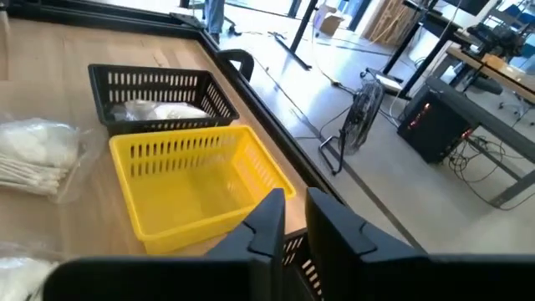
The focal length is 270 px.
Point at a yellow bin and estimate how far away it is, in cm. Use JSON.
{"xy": [193, 179], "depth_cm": 31.0}
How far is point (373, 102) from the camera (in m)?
1.842
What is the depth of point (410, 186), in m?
2.044
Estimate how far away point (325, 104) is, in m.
2.567
